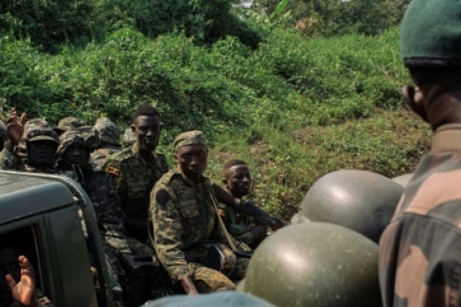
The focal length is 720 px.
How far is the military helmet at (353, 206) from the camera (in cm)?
218.4
